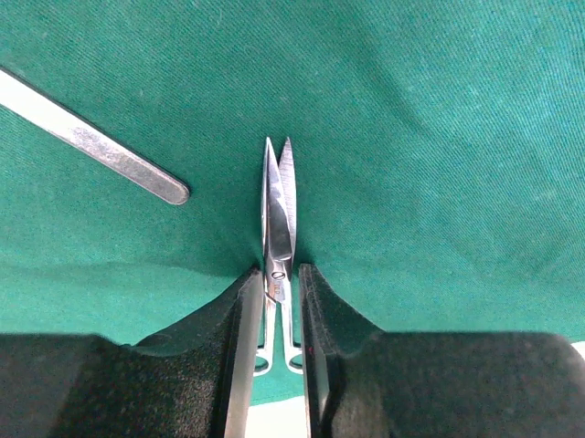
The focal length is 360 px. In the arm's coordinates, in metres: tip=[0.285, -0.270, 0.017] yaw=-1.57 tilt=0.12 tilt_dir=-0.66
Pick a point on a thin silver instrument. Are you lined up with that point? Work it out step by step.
Thin silver instrument: at (19, 98)
Spot straight below the gripper: (278, 268)
Gap right in the image: about -0.062 m
Gap up in the image: about 0.079 m
Image right, in the arm's axes = (cos(yaw), sin(yaw)) = (cos(-1.57), sin(-1.57)) = (0.001, -1.000)
Image up, in the arm's axes = (-sin(yaw), cos(yaw)) = (1.000, 0.001)
Move = gap right * image right + gap up * image up = -0.062 * (0.001, -1.000) + 0.079 * (1.000, 0.001) = (0.079, 0.062) m
Target = tip + move = (0.285, -0.270) + (0.079, 0.062) = (0.364, -0.208) m
Length of the move = sqrt(0.079^2 + 0.062^2) = 0.100 m
Lined up (within 0.02 m)? 0.100 >= 0.02, so no
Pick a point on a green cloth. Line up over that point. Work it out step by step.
Green cloth: at (431, 114)
Spot straight below the gripper: (278, 268)
Gap right in the image: about 0.045 m
Gap up in the image: about 0.070 m
Image right, in the arm's axes = (cos(yaw), sin(yaw)) = (cos(-1.57), sin(-1.57)) = (0.001, -1.000)
Image up, in the arm's axes = (-sin(yaw), cos(yaw)) = (1.000, 0.001)
Move = gap right * image right + gap up * image up = 0.045 * (0.001, -1.000) + 0.070 * (1.000, 0.001) = (0.070, -0.045) m
Target = tip + move = (0.285, -0.270) + (0.070, -0.045) = (0.355, -0.315) m
Length of the move = sqrt(0.070^2 + (-0.045)^2) = 0.083 m
Lined up before moving (within 0.02 m)? 0.083 >= 0.02, so no
